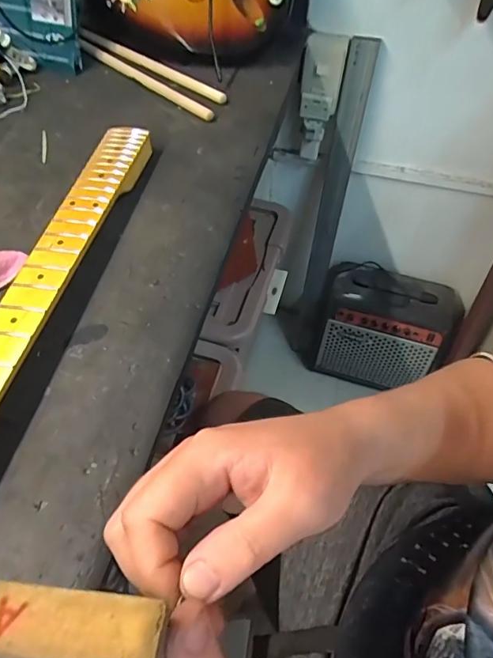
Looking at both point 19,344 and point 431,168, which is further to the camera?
point 431,168

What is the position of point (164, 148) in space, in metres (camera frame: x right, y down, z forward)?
(-0.104, -0.228, 0.593)

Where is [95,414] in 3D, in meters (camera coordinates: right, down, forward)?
(-0.127, 0.072, 0.384)

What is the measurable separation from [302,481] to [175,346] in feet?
0.794

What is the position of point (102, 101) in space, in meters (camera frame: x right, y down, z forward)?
(-0.205, -0.322, 0.664)

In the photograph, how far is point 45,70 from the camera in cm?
70.8

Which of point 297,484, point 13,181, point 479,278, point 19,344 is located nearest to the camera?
point 297,484

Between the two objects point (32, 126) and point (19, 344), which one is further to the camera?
point (32, 126)

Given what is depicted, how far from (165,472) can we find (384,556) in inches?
11.08

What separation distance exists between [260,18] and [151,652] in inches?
30.80

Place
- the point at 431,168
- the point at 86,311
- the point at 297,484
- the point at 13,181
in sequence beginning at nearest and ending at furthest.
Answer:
the point at 297,484, the point at 86,311, the point at 13,181, the point at 431,168

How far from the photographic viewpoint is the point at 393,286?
1.166 m

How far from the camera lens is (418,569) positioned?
14.15 inches

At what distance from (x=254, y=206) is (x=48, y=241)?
2.414 ft

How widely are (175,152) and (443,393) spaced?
1.446 ft

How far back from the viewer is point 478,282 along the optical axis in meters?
1.185

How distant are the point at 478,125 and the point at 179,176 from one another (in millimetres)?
825

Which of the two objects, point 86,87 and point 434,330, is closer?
point 86,87

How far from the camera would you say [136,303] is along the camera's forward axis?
1.497 feet

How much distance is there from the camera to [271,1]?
0.670m

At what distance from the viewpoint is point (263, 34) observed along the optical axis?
713 millimetres

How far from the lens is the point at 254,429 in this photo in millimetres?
237

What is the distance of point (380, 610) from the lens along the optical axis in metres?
0.355
